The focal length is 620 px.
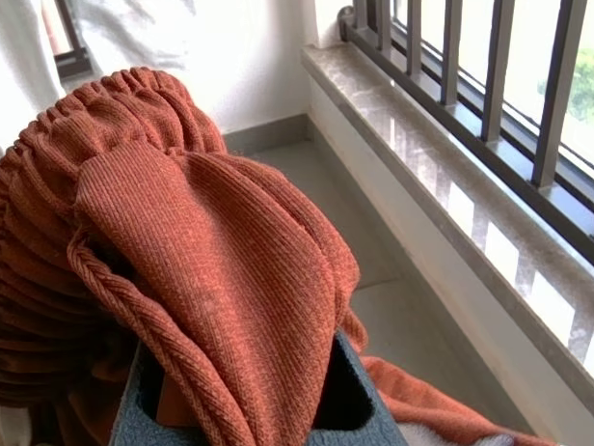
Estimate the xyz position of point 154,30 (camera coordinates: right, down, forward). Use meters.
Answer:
(-0.211, -0.285, 0.917)

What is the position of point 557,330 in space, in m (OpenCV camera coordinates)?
(0.289, 0.123, 0.765)

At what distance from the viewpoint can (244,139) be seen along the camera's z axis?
5.150 ft

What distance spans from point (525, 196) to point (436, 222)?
137mm

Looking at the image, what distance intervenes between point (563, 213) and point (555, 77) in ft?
0.55

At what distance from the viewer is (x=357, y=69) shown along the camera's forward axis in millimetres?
1332

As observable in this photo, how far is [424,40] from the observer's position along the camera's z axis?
46.26 inches

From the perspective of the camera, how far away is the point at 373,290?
1.24 m

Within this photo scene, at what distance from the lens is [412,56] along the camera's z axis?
117.0 centimetres

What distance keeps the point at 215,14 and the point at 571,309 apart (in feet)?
3.06

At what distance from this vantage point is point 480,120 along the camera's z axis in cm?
102.7

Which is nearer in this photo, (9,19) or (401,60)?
(9,19)

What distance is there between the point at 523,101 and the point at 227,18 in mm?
666

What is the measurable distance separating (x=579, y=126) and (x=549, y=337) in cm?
29.6

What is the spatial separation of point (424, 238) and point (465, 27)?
33.5cm

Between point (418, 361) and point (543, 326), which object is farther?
point (418, 361)

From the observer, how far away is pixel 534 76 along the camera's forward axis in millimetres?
952

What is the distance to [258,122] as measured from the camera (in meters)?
1.56

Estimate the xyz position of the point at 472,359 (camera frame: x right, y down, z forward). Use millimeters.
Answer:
(268, 214, 1026)

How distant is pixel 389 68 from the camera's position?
1.23m
